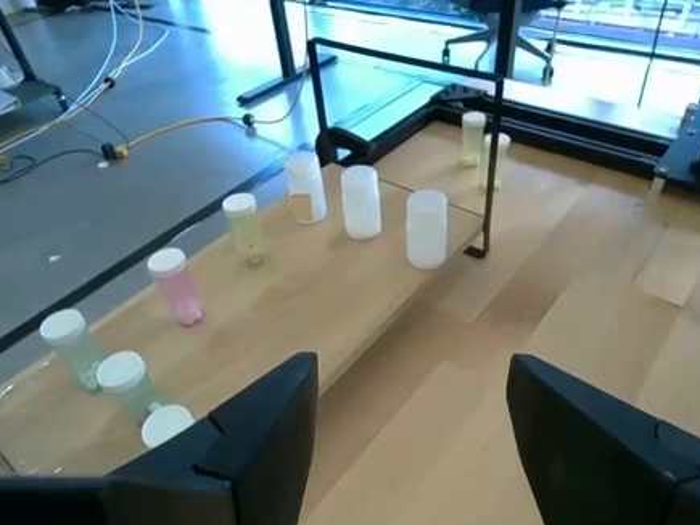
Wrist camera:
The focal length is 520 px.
Prompt: Suppose the arm on whichever side of the frame is closer handles the pink bottle near 169,268. Is that the right-side arm? Return JSON.
Response: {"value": "no"}

Prompt: If the image is revealed gradually from the bottom up, which of the pink bottle near 169,268 or the white cap near 169,419 appears first? Return JSON.
Response: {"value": "the white cap"}

Prompt: In the camera image, if the gripper moves a little to the right, is it moving toward or away from the white cap near 169,419? Return JSON.
Response: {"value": "away from"}

Prompt: Cutting away the image from the top down, is the white cap near 169,419 gone before the pink bottle near 169,268? Return JSON.
Response: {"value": "no"}

Prompt: I want a half-size crop that excludes the white cap near 169,419. Which half do I discard, right or left? Return JSON.
Response: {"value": "left"}

